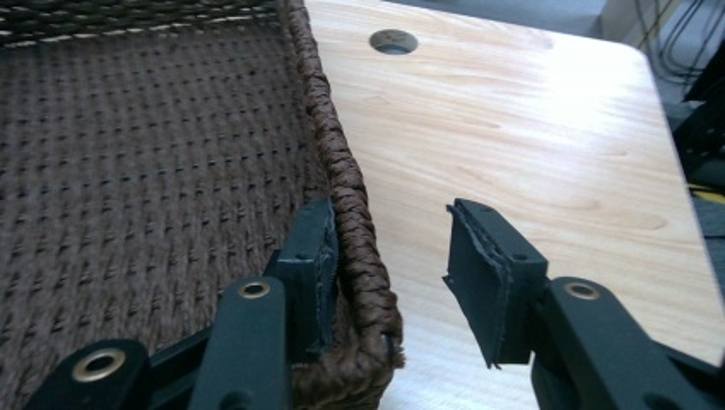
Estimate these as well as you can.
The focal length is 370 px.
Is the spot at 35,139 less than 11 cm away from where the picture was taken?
nope
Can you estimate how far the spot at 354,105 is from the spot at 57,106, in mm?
That's roughly 225 mm.
